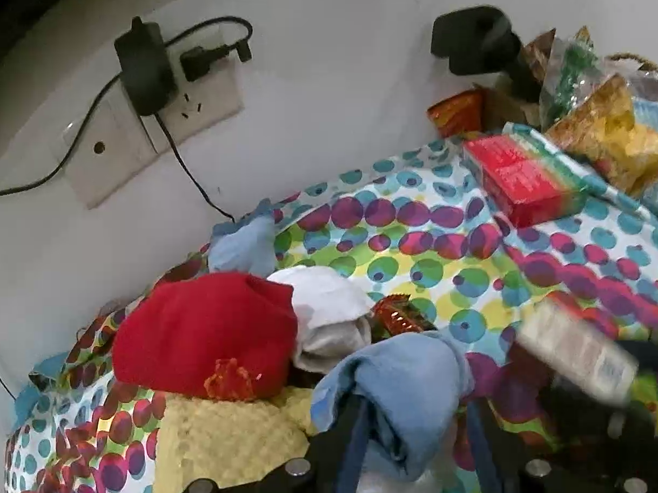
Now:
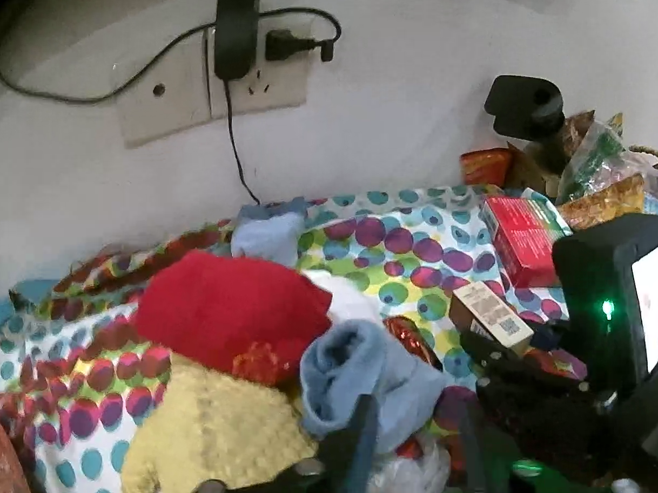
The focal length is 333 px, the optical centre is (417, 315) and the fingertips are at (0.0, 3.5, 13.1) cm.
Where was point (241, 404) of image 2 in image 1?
[219, 427]
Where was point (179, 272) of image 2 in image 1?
[143, 311]
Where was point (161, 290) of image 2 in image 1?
[130, 333]
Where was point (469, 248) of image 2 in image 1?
[457, 200]
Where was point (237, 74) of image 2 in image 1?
[157, 107]
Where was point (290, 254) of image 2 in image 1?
[267, 259]
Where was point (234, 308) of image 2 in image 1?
[192, 332]
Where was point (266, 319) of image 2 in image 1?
[222, 334]
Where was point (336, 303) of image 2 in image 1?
[306, 297]
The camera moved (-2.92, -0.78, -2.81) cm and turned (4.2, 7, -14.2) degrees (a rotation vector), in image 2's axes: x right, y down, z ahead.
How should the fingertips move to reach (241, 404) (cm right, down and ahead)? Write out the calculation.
Match in image 1: (219, 427)
Lens distortion: too large to triangulate
Depth by eye ~ 13.3 cm
Right of the camera ~ -8.0 cm
Down from the camera ~ 4.1 cm
Offset = (right, down, depth) - fingertips = (-8.0, 4.1, 13.3) - (0.0, 3.5, 13.1) = (-8.0, 0.6, 0.2) cm
Would the fingertips close on that exact spot? no
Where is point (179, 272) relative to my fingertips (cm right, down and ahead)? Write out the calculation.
Match in image 1: (143, 311)
Lens distortion: too large to triangulate
Depth by eye ~ 14.3 cm
Right of the camera ~ -12.7 cm
Down from the camera ~ -2.3 cm
Offset = (right, down, depth) - fingertips = (-12.7, -2.3, 14.3) - (0.0, 3.5, 13.1) = (-12.7, -5.8, 1.2) cm
Would the fingertips close on that exact spot? no
